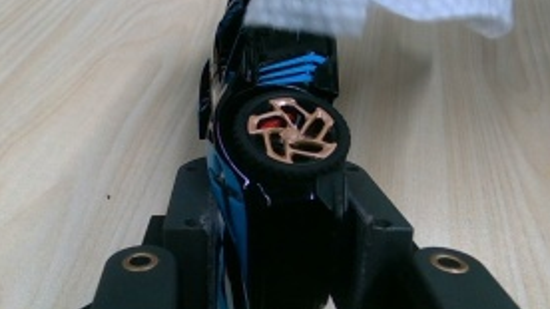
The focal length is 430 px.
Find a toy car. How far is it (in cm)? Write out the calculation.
Location: (274, 130)
Edge pixels: (210, 177), (343, 177)
Span in pixels = 343 - 210 = 133 px
Physical span ≈ 2.4 cm
Depth = focal length · physical span / span in pixels = 430 · 2.4 / 133 = 7.8 cm
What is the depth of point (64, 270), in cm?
13.0
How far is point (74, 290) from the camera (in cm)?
12.6
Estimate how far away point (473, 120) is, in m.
0.18
